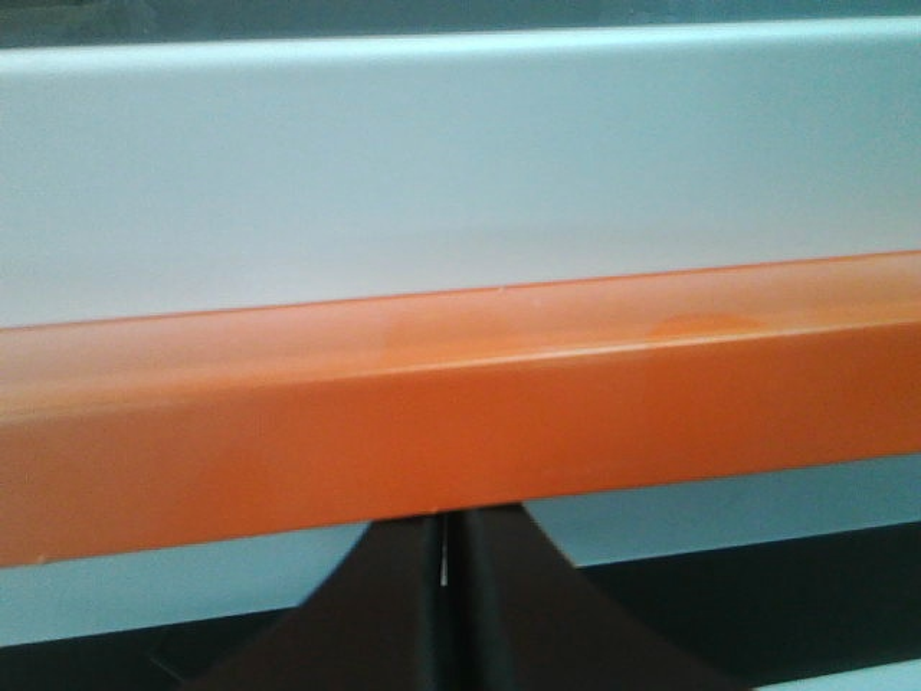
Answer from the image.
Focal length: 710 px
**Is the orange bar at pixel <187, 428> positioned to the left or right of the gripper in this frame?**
Left.

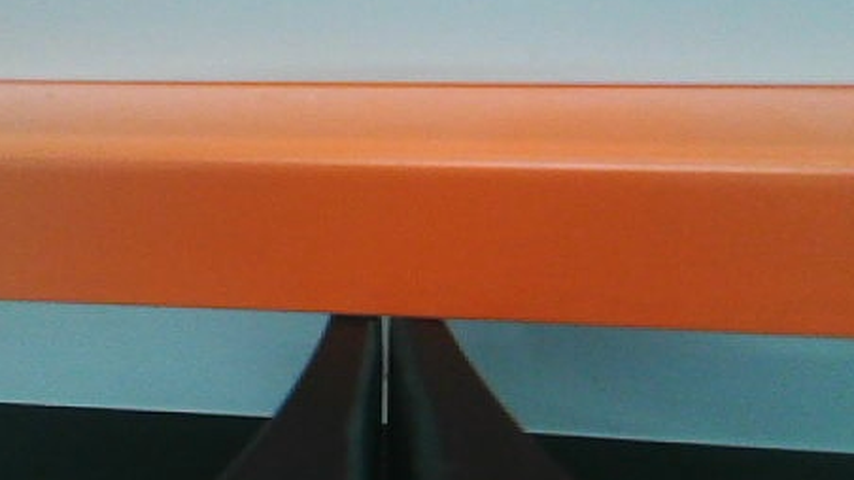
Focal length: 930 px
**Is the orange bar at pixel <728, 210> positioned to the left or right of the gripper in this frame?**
Right.

